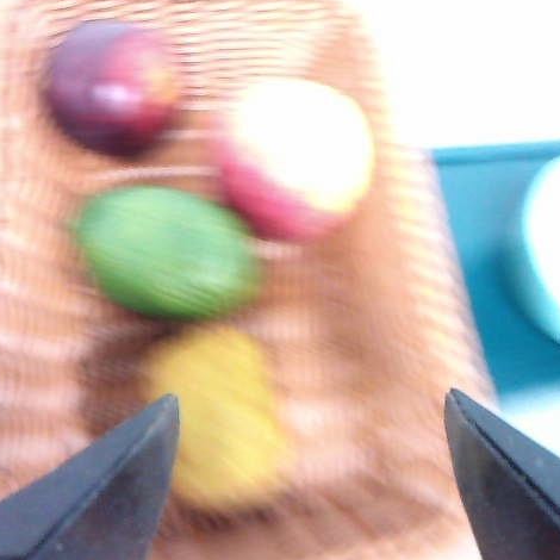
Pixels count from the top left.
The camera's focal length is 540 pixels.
If this photo were mirrored horizontally, which would appear on the left, the dark purple-red fruit at (109, 87) or the yellowish fruit at (216, 424)? The yellowish fruit.
Putting the dark purple-red fruit at (109, 87) into the spot the yellowish fruit at (216, 424) currently occupies means moving it which way in the image, left or right? Right.
If a horizontal line swept up the image from its bottom edge, which would it touch first, the dark purple-red fruit at (109, 87) or the yellowish fruit at (216, 424)? The yellowish fruit.
Which half of the photo would a careless crop have to discard to lose the flat green fruit at (168, 252), left or right? Left.
If the camera pans right, does the flat green fruit at (168, 252) leave the frame earlier or later than whatever is at the centre right now? Earlier.
